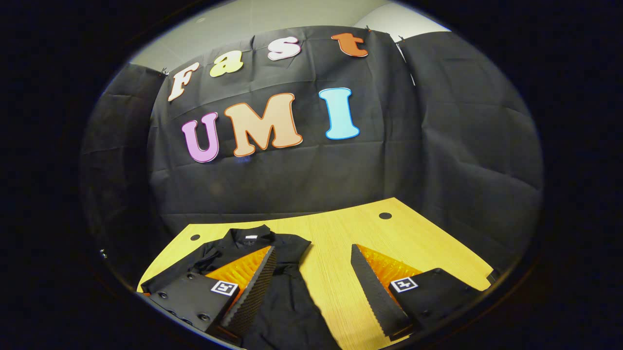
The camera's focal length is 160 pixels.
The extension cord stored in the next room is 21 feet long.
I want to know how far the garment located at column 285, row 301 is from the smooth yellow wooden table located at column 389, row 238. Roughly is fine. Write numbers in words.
thirty-six centimetres
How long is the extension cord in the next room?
The extension cord is 21 feet long.
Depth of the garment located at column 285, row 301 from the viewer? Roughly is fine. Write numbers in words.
twenty-six centimetres
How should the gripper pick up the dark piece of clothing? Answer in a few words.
Pinch the fabric gently and lift slowly.
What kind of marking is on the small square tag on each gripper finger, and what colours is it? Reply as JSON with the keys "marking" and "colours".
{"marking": "square fiducial-style pattern", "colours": ["black", "white"]}
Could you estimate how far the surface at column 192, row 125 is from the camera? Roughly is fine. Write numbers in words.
sixty-six centimetres
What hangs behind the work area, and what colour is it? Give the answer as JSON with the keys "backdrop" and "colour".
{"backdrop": "fabric curtain", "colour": "black"}
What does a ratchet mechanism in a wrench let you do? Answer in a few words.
Turn a fastener without repositioning the wrench.
